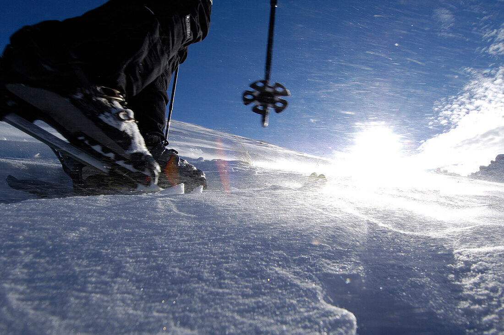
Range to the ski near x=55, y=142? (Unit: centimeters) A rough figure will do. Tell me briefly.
Somewhere near 70 centimetres.
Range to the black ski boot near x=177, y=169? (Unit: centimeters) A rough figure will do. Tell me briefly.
Somewhere near 91 centimetres.
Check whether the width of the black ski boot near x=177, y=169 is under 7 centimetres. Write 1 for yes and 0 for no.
0
